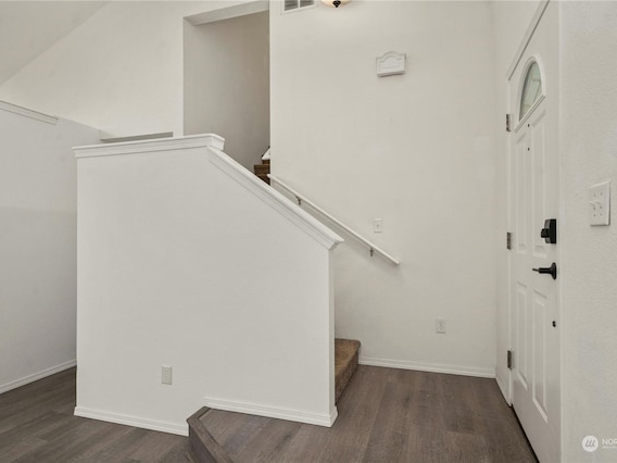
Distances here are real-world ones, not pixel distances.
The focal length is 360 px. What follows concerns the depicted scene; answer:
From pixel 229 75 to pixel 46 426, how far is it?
422 cm

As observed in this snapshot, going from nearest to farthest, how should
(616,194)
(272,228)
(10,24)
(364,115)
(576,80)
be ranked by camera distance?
(616,194)
(576,80)
(272,228)
(364,115)
(10,24)

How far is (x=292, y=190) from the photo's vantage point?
3.27 meters

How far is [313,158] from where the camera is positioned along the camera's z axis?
10.6 ft

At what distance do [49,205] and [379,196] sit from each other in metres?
3.11

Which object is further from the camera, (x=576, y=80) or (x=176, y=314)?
(x=176, y=314)

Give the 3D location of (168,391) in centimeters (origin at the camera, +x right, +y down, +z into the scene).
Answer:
(-90, 103, 235)

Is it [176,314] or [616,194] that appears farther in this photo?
[176,314]

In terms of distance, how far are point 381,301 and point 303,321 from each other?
3.79 ft

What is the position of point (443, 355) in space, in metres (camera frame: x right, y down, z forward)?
(1.07, 0.98, 2.85)

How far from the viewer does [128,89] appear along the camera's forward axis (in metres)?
4.22

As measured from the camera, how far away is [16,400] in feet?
9.49

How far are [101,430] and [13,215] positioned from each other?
205 cm

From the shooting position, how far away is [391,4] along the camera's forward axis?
119 inches

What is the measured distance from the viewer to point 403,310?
9.70 feet

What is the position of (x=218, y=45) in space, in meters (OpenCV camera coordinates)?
(-1.13, -2.36, 4.63)

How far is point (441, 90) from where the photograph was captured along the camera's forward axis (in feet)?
9.50

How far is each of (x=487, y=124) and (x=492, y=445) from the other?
2.18m

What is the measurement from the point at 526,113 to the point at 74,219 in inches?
159

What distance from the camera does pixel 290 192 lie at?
3.29 m

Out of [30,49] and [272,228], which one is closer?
[272,228]

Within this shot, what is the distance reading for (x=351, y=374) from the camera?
2.70 metres

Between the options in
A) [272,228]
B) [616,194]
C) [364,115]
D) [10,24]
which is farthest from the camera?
[10,24]
